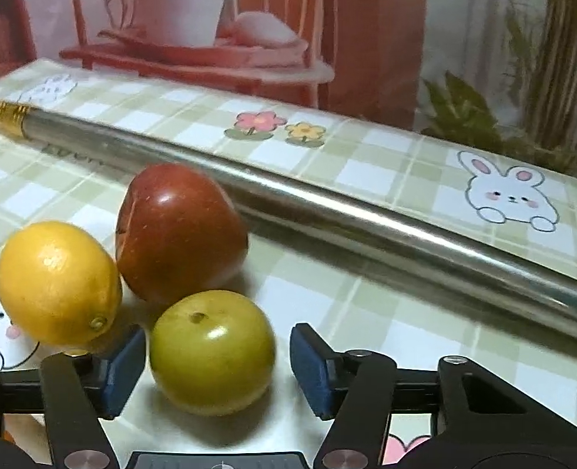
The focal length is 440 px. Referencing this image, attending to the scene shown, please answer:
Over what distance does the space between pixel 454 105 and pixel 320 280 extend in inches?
15.31

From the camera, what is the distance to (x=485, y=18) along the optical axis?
0.42m

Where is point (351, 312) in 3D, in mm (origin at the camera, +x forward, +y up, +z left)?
(205, -37, -30)

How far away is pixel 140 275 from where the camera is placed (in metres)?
0.17

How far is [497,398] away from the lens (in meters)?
0.08

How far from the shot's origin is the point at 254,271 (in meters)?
0.22

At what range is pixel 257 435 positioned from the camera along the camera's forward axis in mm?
158

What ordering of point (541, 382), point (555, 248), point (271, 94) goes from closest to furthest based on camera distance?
point (541, 382)
point (555, 248)
point (271, 94)

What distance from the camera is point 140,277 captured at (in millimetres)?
176

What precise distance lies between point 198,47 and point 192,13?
5.1 centimetres

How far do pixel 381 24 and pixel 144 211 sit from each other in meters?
0.42

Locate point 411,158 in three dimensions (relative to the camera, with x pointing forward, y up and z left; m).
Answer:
(0.313, 0.055, -0.092)

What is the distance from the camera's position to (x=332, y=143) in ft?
1.07

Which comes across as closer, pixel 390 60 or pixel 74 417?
pixel 74 417

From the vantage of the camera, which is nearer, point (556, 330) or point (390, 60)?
point (556, 330)

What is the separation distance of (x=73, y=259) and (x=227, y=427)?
91 millimetres

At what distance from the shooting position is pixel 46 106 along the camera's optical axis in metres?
0.39

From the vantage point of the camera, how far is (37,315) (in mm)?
154

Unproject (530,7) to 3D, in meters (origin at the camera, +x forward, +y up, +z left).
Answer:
(0.389, 0.246, -0.280)

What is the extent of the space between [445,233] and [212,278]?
0.11 m

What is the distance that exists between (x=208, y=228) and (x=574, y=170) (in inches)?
19.81

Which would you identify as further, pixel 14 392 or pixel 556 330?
pixel 556 330

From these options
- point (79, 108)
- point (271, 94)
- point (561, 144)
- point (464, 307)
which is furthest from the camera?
point (271, 94)
